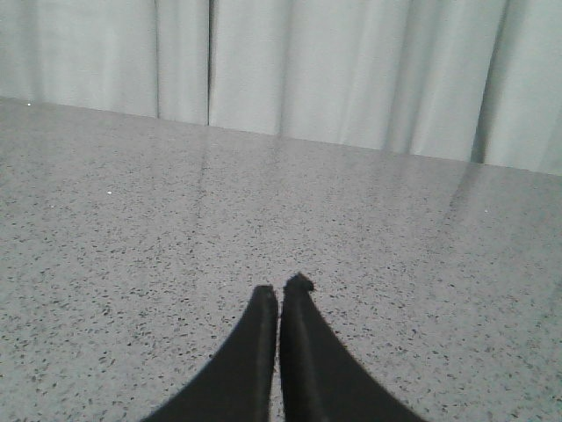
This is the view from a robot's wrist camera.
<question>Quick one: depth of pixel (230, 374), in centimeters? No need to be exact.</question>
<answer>7 cm</answer>
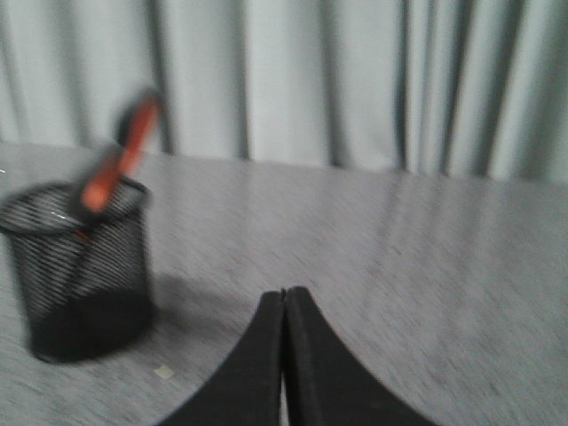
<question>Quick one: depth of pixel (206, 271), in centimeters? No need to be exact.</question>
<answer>38 cm</answer>
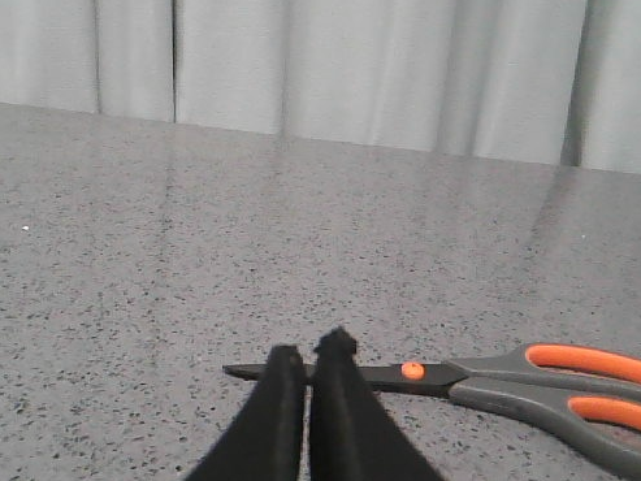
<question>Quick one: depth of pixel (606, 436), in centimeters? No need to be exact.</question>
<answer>26 cm</answer>
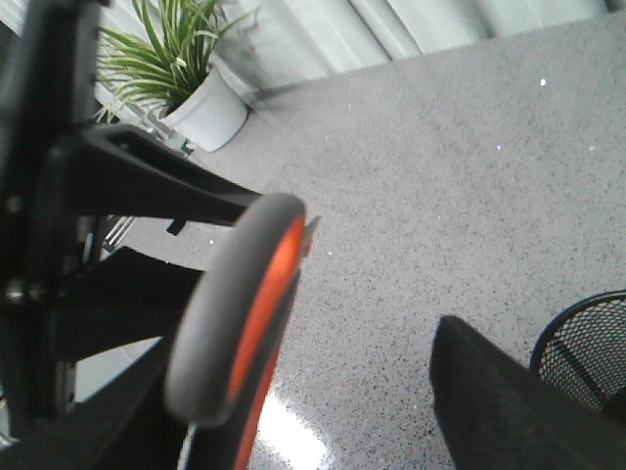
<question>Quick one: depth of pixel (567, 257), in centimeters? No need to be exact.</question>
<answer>38 cm</answer>
